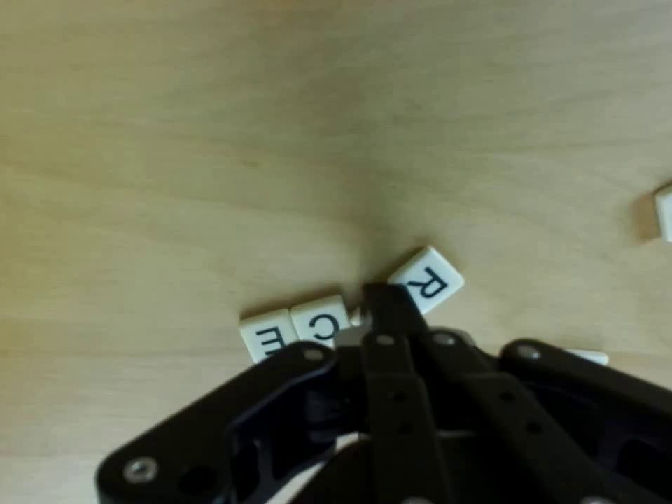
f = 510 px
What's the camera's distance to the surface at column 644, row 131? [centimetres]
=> 15.8 cm
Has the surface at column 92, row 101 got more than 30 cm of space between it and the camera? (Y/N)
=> N
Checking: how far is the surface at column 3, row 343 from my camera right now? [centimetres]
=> 17.0 cm
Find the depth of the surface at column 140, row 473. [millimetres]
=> 82 mm
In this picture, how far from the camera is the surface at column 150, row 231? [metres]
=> 0.155 m
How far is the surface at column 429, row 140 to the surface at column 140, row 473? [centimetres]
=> 11.4 cm
